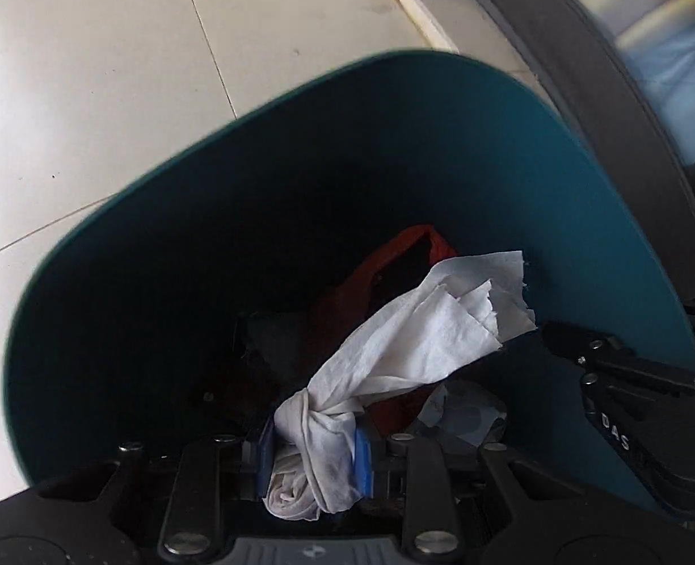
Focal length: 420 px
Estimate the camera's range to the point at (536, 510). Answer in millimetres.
64 mm
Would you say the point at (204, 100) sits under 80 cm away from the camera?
yes
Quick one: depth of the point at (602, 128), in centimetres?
46.9 cm
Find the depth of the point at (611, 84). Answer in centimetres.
42.1 cm
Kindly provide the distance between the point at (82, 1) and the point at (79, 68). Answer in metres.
0.183 m
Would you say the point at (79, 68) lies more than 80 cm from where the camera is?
no
